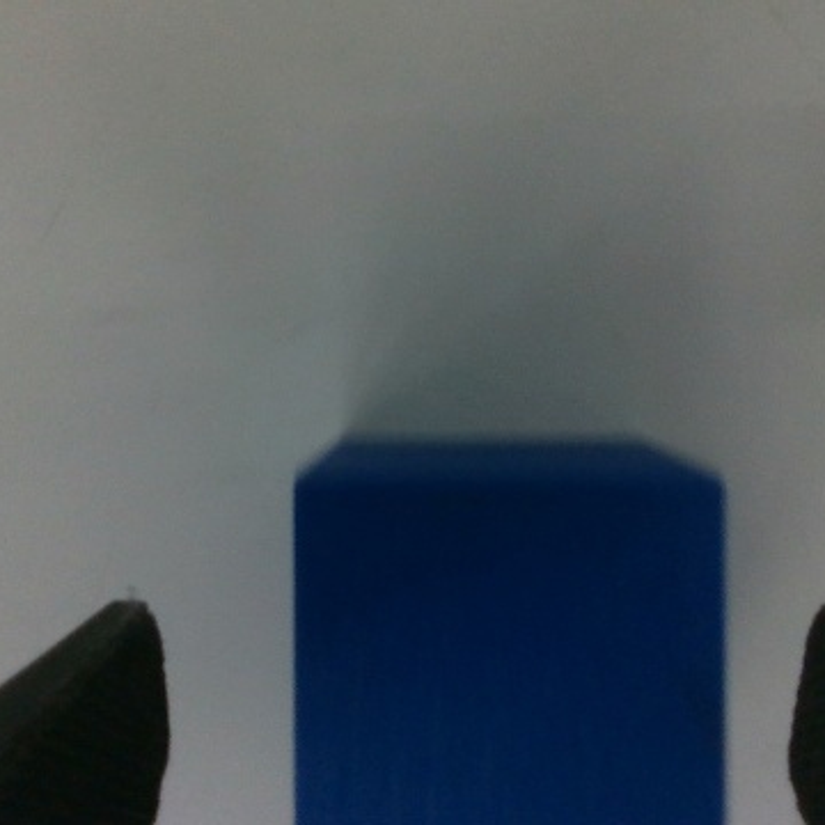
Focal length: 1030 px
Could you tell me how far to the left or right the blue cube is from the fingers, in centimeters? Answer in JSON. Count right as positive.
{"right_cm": 0.4}

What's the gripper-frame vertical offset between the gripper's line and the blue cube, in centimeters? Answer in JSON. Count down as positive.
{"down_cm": -1.0}

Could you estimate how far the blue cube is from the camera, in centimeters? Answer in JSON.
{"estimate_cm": 11.3}

